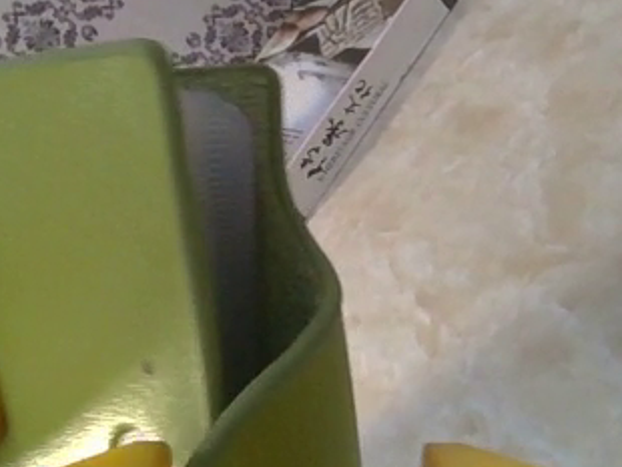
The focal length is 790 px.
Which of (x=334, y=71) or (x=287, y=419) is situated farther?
(x=334, y=71)

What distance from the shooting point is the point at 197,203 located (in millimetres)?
90

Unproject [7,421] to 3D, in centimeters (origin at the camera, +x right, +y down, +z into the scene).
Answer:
(-4.7, 2.9, 12.4)

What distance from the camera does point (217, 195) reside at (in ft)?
0.337

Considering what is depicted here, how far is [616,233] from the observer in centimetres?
41.2

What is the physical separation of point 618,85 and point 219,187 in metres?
0.427

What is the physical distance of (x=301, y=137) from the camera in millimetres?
604

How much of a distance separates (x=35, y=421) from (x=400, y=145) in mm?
488

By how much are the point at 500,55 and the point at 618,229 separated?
0.659ft

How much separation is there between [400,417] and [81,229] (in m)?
0.359

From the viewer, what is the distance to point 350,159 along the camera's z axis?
2.018 feet

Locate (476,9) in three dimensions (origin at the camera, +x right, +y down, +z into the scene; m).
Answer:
(0.132, -0.180, 0.623)

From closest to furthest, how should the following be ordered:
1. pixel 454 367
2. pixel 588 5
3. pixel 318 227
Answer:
1. pixel 454 367
2. pixel 588 5
3. pixel 318 227

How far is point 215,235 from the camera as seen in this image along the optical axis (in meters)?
0.104

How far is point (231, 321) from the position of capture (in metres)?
0.107

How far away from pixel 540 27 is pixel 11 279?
20.12 inches

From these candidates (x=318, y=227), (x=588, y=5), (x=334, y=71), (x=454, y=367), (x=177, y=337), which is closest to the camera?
(x=177, y=337)

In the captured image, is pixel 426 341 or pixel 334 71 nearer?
pixel 426 341

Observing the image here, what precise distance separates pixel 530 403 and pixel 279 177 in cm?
31.9

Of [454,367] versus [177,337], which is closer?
[177,337]

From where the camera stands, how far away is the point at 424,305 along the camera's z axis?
47.3 cm

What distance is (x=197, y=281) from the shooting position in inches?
3.60

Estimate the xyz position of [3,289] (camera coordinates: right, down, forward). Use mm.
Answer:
(-46, 8, 116)
